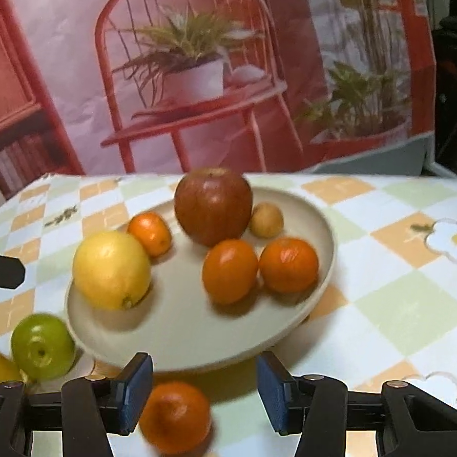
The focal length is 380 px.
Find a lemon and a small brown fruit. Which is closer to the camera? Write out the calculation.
Lemon: at (112, 267), depth: about 24.7 cm
Small brown fruit: at (266, 221), depth: about 28.1 cm
Depths: 24.7 < 28.1
Answer: lemon
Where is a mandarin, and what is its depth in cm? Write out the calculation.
Position in the image: (289, 262)
Opposite edges: (259, 265), (318, 265)
Apparent span = 318 - 259 = 59 px
Physical span: about 3.7 cm
Depth = focal length * physical span / apparent span = 380 * 3.7 / 59 = 23.8 cm
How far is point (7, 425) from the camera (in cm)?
6.7
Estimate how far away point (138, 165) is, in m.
0.874
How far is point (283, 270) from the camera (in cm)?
22.6
